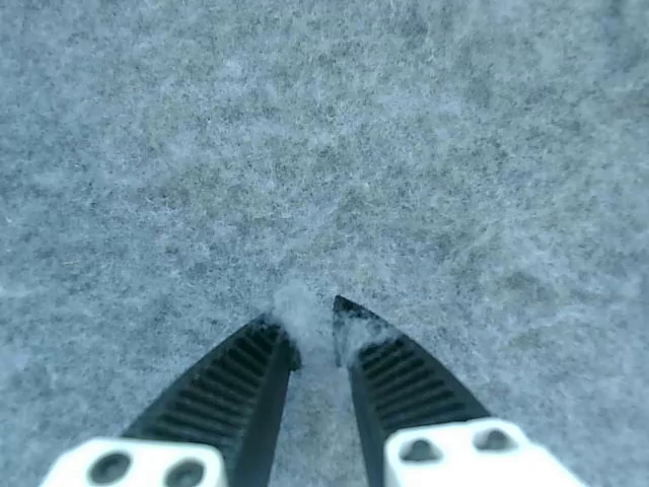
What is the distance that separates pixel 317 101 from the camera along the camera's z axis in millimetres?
139

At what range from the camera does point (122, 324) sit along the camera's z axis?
140 mm

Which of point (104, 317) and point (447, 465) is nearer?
point (447, 465)

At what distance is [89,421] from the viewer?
139mm

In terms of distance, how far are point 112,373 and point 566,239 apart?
139mm

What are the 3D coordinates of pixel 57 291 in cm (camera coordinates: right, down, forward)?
(-8.3, 1.5, 14.3)

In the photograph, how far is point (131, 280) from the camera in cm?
14.1

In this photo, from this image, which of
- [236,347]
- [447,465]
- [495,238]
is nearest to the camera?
[447,465]

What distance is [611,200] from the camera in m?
0.129

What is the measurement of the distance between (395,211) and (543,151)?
45 mm

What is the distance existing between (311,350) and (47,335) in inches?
3.25

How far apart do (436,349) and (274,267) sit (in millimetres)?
53

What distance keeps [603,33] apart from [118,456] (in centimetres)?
15.9

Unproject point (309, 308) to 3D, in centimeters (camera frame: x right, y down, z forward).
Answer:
(-0.4, 1.9, 13.5)

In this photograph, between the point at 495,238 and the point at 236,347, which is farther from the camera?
the point at 495,238

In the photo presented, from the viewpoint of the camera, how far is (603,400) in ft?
0.415

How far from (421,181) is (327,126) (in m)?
0.033

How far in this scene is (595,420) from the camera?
126 millimetres

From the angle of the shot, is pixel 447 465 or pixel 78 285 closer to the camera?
pixel 447 465

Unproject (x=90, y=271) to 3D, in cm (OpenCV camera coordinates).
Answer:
(-7.2, 0.9, 14.2)

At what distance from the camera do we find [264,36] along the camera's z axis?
14.2 centimetres

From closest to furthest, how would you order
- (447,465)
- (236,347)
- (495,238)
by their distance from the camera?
(447,465), (236,347), (495,238)

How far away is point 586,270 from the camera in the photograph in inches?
5.07
